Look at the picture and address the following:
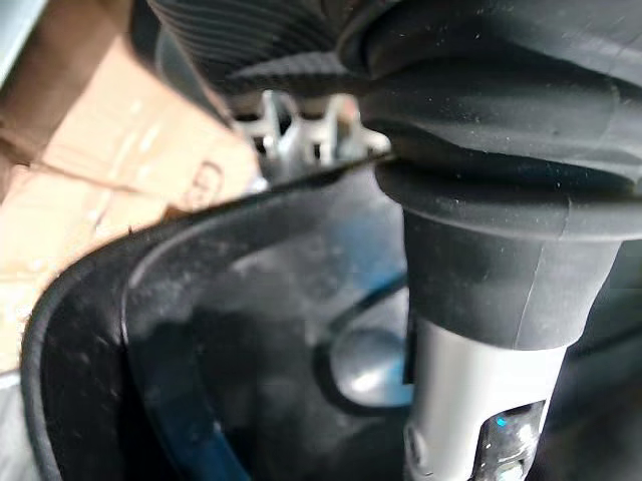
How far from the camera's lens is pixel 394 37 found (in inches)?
2.48

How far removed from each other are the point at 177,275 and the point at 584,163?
0.406 feet

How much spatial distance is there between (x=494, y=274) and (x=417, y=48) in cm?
5.0

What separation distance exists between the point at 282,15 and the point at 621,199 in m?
0.090

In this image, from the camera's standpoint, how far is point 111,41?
0.874 ft

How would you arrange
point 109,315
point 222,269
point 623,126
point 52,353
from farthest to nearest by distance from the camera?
1. point 222,269
2. point 109,315
3. point 52,353
4. point 623,126

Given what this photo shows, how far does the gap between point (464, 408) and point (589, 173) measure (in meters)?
0.077

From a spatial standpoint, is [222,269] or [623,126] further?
[222,269]

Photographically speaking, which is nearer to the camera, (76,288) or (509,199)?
(509,199)

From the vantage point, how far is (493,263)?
0.067 m

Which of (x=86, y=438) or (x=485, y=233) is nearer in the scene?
(x=485, y=233)

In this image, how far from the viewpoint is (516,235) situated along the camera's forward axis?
60mm

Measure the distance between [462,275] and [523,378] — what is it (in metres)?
0.040

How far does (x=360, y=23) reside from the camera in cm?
6.5

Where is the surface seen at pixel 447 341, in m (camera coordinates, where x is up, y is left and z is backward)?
(-0.025, -0.032, -0.085)

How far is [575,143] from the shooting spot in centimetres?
5.5

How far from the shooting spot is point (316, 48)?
8.6 cm

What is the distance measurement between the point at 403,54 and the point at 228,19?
2.30 inches

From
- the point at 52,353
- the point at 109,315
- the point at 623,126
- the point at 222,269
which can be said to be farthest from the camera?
the point at 222,269

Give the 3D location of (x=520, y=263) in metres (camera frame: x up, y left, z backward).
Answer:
(-0.003, -0.041, -0.066)

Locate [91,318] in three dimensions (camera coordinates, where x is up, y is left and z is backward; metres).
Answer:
(-0.020, 0.071, -0.092)

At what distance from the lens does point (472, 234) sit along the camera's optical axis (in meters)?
0.066

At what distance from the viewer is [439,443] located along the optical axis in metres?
0.112
